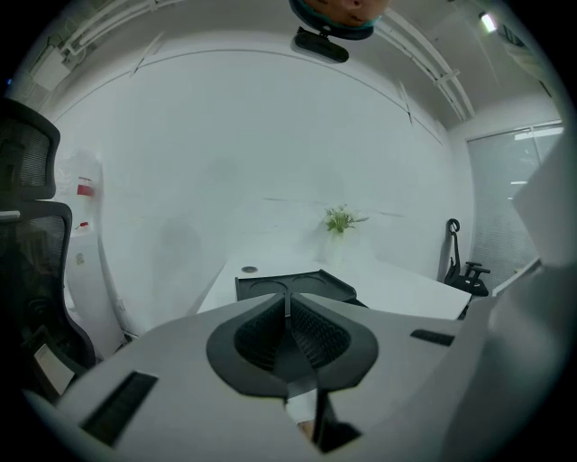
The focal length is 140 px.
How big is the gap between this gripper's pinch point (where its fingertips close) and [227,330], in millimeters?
67

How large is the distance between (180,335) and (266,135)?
0.745 metres

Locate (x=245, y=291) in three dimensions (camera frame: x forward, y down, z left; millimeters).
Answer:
(247, 121, 84)

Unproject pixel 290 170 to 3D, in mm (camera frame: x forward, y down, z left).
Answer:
(627, -286, -10)

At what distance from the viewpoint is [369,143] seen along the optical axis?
2.362ft

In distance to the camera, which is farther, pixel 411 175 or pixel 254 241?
pixel 411 175

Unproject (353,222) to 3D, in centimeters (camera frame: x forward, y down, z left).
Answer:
(57.4, -3.0, -29.1)

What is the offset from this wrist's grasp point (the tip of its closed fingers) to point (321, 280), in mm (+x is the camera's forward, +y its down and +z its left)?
(213, 74, -74)

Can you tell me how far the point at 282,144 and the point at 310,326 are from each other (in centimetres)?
71.5

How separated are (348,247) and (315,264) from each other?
0.237 metres

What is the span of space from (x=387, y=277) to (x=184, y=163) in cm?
106.7

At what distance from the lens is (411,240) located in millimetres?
870

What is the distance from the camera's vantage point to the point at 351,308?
0.251 ft

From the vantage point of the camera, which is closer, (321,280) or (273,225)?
(321,280)

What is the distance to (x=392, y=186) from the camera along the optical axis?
782mm

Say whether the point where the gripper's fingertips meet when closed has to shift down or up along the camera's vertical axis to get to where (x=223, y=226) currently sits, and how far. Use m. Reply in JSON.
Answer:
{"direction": "up", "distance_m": 0.068}

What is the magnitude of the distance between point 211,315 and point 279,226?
1.887 feet

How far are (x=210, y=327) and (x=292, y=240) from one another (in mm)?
606

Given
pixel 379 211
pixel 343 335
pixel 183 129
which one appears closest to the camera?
pixel 343 335

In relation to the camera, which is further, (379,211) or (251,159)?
(379,211)

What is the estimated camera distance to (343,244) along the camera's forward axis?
2.045 ft

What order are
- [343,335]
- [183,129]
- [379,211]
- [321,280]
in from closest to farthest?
[343,335] → [321,280] → [183,129] → [379,211]

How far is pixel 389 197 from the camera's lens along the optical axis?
30.67 inches

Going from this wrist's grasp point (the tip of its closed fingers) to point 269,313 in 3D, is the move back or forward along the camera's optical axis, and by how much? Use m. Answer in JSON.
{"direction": "back", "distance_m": 0.028}

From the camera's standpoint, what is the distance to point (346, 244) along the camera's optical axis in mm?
729

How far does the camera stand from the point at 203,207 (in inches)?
21.82

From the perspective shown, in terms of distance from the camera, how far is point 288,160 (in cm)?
62.1
